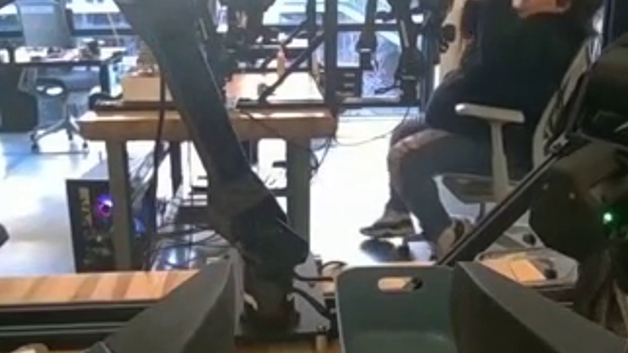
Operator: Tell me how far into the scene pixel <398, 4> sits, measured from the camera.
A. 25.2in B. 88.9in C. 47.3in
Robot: B. 88.9in
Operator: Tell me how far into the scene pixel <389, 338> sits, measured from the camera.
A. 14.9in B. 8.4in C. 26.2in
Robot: C. 26.2in
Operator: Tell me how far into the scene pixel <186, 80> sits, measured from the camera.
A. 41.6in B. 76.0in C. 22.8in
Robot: C. 22.8in
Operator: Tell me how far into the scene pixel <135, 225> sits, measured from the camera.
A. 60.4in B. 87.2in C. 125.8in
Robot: B. 87.2in
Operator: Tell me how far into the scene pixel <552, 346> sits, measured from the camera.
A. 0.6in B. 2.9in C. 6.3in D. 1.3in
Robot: B. 2.9in
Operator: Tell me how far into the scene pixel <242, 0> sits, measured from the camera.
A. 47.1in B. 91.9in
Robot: B. 91.9in
